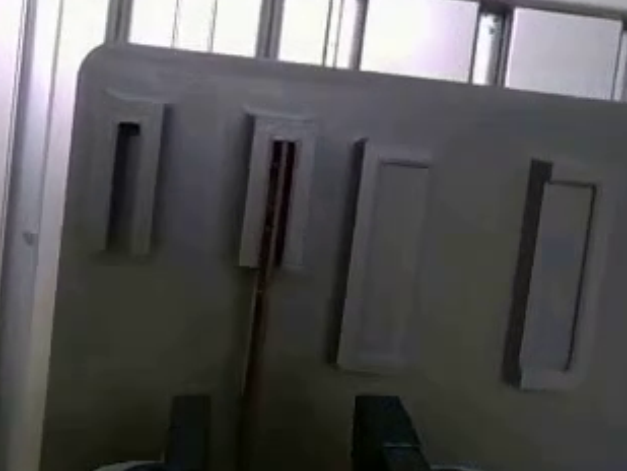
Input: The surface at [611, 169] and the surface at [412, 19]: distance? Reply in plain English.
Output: A straight line from the surface at [611, 169] to the surface at [412, 19] would be 2.5 in long.
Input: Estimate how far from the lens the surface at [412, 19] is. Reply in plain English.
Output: From the lens, the surface at [412, 19] is about 8.4 in away.
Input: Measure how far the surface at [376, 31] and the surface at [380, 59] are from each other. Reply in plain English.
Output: The segment joining the surface at [376, 31] and the surface at [380, 59] has a length of 0.3 in.
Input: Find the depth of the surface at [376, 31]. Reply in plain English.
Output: The surface at [376, 31] sits 8.3 in from the camera.
